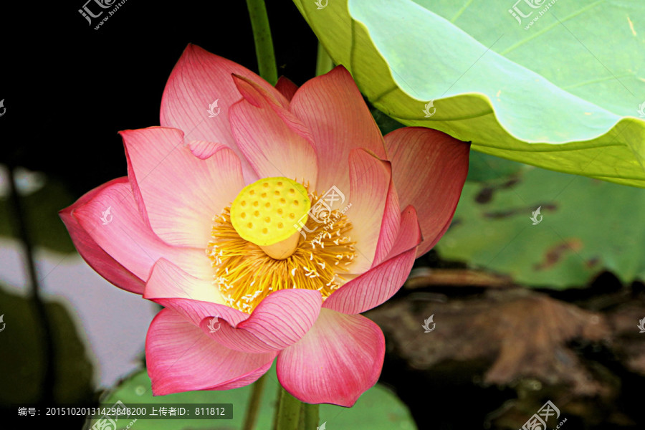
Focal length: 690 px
- how far away is the yellow seed pod at (270, 211) from the camera in this shot
Measure in mm. Digits only.
= 352
- How far off is the flower center at (278, 244) from whoever took this picture (mm)? Digits only.
= 368
- Does pixel (97, 67) or pixel (317, 168) sit farther from the camera?
= pixel (97, 67)
- Which is the more faraway one, pixel (122, 56) or the lotus flower at (266, 228)?
= pixel (122, 56)
- how far away is the pink petal at (233, 322) from the camera in this shot
Measure in mm. Digits only.
= 314
